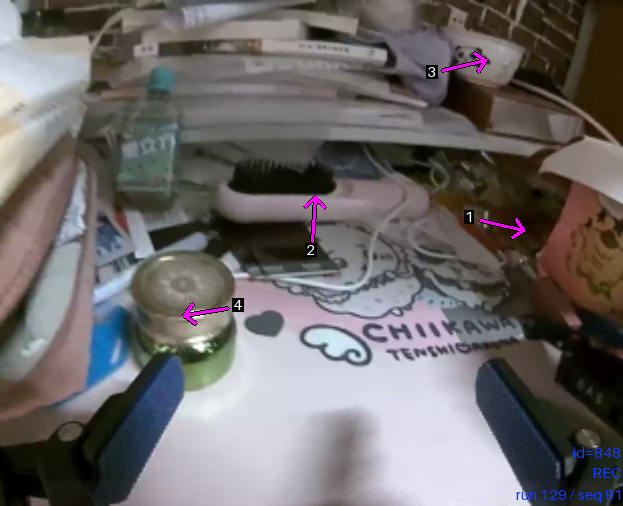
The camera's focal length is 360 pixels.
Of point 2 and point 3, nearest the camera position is point 2.
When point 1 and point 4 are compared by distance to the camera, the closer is point 4.
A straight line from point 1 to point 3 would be 0.203 meters long.
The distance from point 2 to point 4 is 0.171 meters.
